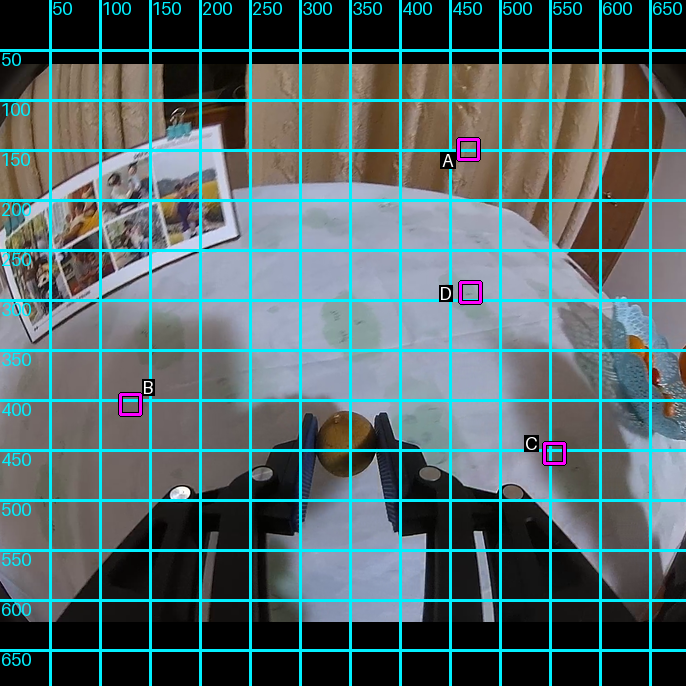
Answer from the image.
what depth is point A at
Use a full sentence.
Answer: Point A sits 19.9 inches from the camera.
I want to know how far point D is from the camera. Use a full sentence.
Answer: Looking through the camera, point D is about 10.1 inches away.
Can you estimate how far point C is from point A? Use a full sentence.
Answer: The estimated distance from point C to point A is 26.9 inches.
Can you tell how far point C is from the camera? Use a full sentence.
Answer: Along the camera's viewing axis, point C is 5.7 inches out.
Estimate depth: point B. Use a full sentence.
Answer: The distance from the camera to point B is 5.7 inches.
